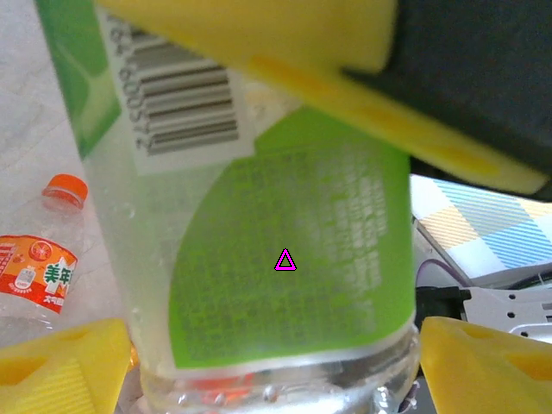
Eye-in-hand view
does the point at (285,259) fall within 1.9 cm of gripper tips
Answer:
no
